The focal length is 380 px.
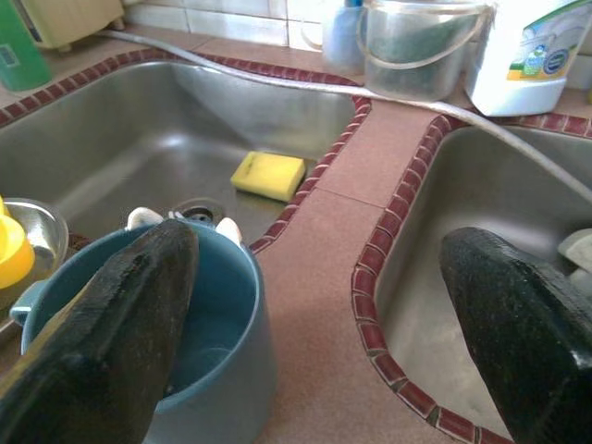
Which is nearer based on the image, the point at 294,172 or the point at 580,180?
the point at 580,180

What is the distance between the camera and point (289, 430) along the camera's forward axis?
0.607 ft

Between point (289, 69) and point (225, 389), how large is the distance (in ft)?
1.487

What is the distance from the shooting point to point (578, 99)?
1.285 ft

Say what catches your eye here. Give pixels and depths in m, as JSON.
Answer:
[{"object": "steel bowl", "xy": [46, 233], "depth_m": 0.269}, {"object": "yellow sponge", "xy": [267, 174], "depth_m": 0.547}]

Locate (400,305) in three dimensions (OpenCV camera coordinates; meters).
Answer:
(0.111, 0.094, 0.394)

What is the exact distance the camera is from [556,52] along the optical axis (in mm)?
331

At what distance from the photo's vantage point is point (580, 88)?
402mm

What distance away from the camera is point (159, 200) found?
57.8 centimetres

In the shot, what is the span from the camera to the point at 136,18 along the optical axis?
64.9cm

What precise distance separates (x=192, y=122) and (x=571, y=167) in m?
0.524

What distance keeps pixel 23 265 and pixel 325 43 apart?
0.398 meters

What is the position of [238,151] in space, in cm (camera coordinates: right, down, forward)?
(-9.4, -10.8, 60.9)

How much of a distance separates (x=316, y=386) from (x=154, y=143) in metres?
0.543

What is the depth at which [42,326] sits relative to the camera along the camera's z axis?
0.431 ft

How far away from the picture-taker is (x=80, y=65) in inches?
21.52

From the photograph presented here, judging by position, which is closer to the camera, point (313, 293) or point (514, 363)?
point (514, 363)

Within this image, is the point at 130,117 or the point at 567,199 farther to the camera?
the point at 130,117
